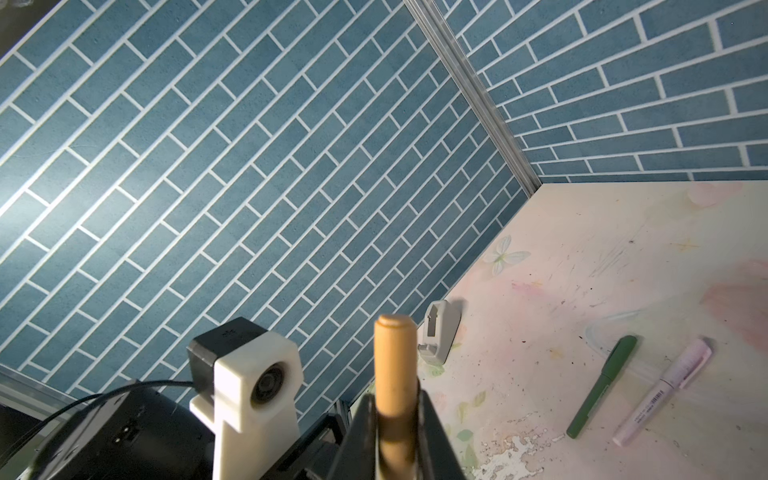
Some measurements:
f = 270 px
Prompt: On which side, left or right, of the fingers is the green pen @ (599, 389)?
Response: right

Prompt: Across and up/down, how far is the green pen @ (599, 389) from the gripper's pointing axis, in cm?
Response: right 25.6 / down 20.0

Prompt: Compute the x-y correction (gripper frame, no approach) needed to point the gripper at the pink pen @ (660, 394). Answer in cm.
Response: right 29.0 / down 16.9

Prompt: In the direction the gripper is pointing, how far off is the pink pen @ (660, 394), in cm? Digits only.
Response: 12.8

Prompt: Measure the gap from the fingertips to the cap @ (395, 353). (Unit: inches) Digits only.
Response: 1.3

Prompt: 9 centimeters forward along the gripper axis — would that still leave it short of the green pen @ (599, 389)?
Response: yes

